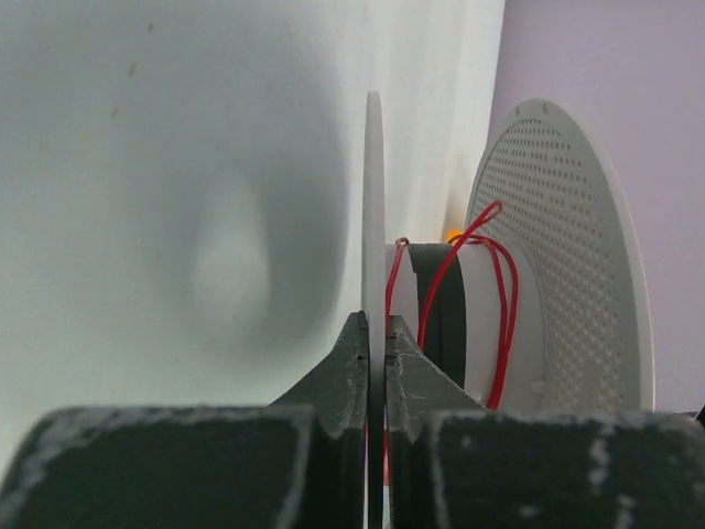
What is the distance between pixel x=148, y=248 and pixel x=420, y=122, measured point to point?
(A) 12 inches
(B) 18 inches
A
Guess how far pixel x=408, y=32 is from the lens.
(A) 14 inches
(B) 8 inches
A
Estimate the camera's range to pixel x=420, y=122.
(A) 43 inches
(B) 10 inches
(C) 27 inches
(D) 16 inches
D
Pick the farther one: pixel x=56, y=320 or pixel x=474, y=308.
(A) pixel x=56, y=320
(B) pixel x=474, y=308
B
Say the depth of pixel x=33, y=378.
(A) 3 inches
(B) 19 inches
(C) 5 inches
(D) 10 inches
C
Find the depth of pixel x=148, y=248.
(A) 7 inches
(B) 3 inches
A
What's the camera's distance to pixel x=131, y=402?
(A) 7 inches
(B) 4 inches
A
